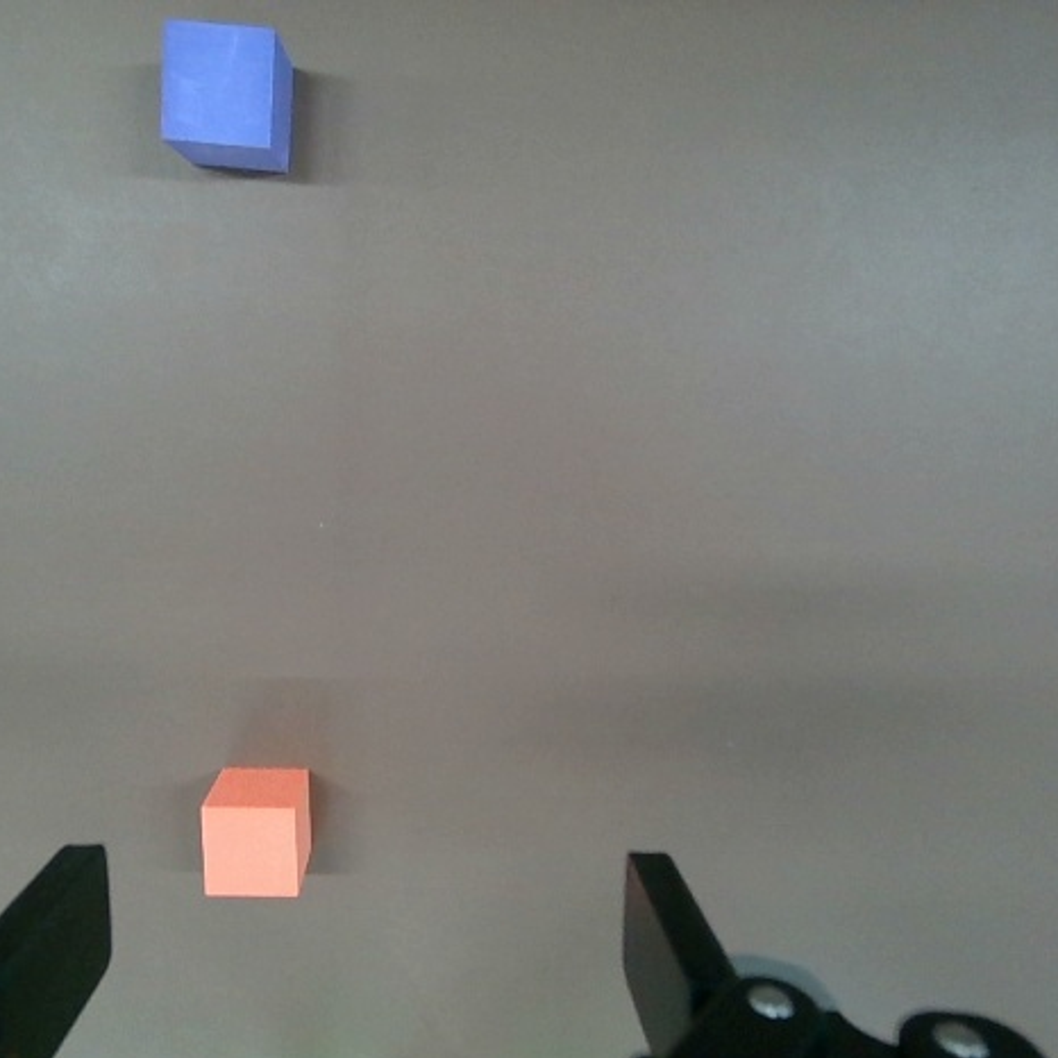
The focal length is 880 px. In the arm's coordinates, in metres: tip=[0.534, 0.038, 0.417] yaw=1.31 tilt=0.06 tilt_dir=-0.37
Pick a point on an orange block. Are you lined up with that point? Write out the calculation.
Orange block: pixel (255, 832)
Going straight down, the gripper lands at: (413, 527)
Error right in the image ≈ -0.104 m
Error up in the image ≈ -0.186 m
Image right, in the arm's axes = (cos(yaw), sin(yaw)) = (cos(1.31), sin(1.31)) = (0.258, 0.966)
Image up, in the arm's axes = (-sin(yaw), cos(yaw)) = (-0.966, 0.258)
Move = error right · image right + error up · image up = -0.104 · (0.258, 0.966) + (-0.186) · (-0.966, 0.258) = (0.153, -0.148) m
Target = tip + move = (0.534, 0.038) + (0.153, -0.148) = (0.687, -0.110) m
Distance to move = √(0.153² + (-0.148)²) = 0.213 m
Lined up (within 0.02 m)? 0.213 ≥ 0.02, so no
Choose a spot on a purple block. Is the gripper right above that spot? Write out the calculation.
Purple block: pixel (228, 98)
Going straight down, the gripper lands at: (413, 527)
Error right in the image ≈ -0.093 m
Error up in the image ≈ 0.243 m
Image right, in the arm's axes = (cos(yaw), sin(yaw)) = (cos(1.31), sin(1.31)) = (0.258, 0.966)
Image up, in the arm's axes = (-sin(yaw), cos(yaw)) = (-0.966, 0.258)
Move = error right · image right + error up · image up = -0.093 · (0.258, 0.966) + 0.243 · (-0.966, 0.258) = (-0.259, -0.027) m
Target = tip + move = (0.534, 0.038) + (-0.259, -0.027) = (0.275, 0.011) m
Distance to move = √((-0.259)² + (-0.027)²) = 0.260 m
Lined up (within 0.02 m)? 0.260 ≥ 0.02, so no
